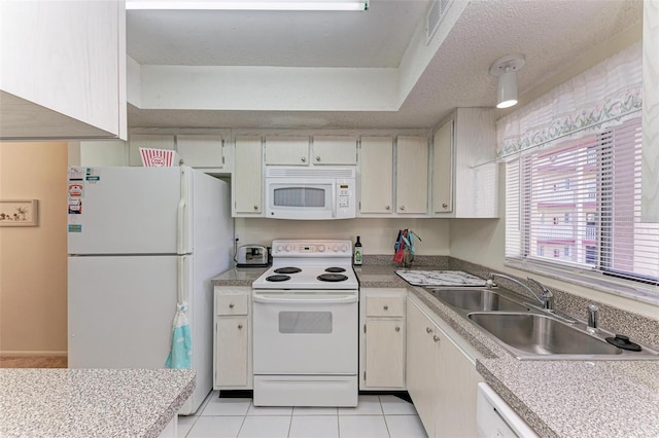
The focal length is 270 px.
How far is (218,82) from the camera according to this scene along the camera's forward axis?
193 centimetres

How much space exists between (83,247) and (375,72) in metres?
2.25

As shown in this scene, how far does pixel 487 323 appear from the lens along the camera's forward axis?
1394 mm

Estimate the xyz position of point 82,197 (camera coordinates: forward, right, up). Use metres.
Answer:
(1.68, -1.54, 0.13)

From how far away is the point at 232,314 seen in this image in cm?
195

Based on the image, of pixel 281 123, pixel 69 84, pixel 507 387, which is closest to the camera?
pixel 69 84

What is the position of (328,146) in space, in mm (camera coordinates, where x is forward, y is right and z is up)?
(2340, -4, 630)

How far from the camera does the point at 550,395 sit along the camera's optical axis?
2.28ft

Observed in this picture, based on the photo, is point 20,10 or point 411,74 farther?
point 411,74

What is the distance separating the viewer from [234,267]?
96.0 inches

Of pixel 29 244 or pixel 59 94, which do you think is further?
pixel 29 244

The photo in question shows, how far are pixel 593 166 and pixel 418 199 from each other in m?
1.21

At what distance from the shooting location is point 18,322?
8.33 feet

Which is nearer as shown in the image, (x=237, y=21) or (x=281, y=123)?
(x=237, y=21)

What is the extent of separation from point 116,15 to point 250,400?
88.9 inches

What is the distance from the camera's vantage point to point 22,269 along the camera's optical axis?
99.4 inches

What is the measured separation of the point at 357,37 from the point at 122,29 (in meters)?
1.35

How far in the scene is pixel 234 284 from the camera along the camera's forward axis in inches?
76.4

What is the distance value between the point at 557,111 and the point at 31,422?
2.15 metres

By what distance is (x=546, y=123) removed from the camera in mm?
1418

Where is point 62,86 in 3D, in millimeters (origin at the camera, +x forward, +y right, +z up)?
(483, -479, 237)

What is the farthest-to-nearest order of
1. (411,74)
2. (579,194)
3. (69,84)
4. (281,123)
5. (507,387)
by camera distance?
(281,123)
(411,74)
(579,194)
(507,387)
(69,84)

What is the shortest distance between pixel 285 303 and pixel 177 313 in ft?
2.21
